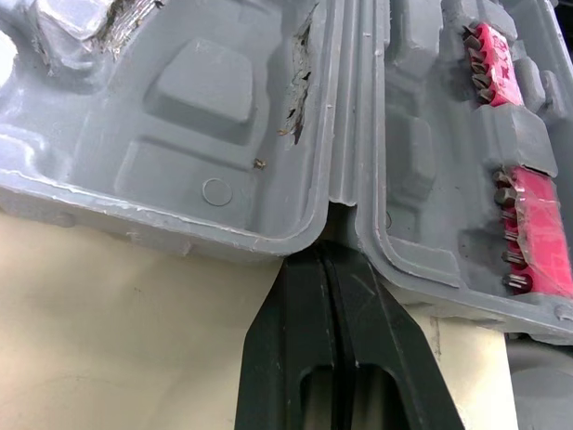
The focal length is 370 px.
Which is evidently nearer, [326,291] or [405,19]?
[326,291]

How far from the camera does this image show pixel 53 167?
0.262 feet

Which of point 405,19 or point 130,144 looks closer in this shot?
point 130,144

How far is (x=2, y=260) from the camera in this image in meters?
0.078

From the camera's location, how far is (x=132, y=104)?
0.097 m

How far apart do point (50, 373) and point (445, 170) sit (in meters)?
0.128

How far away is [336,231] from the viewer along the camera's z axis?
8.9cm

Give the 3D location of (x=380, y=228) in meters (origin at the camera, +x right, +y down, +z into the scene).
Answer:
(0.022, 0.003, 0.084)

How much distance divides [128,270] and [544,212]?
13.0 cm

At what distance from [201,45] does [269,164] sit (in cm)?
4.1

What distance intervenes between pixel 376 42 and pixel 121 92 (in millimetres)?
75

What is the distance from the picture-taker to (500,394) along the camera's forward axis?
0.111m

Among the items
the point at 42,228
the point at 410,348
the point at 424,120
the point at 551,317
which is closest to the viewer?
the point at 410,348

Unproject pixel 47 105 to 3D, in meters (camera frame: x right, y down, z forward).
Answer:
(-0.057, -0.026, 0.088)

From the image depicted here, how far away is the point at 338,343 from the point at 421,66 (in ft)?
0.390

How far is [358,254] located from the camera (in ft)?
0.269

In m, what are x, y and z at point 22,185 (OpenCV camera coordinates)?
(-0.045, -0.005, 0.063)

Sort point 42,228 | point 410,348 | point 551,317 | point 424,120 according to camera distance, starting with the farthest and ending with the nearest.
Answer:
point 424,120 > point 551,317 > point 42,228 > point 410,348

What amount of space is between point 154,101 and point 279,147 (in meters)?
0.036

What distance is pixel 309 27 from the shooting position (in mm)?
121

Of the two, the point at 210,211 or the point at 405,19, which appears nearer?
the point at 210,211

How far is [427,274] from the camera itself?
3.42 inches

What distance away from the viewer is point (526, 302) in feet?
0.361
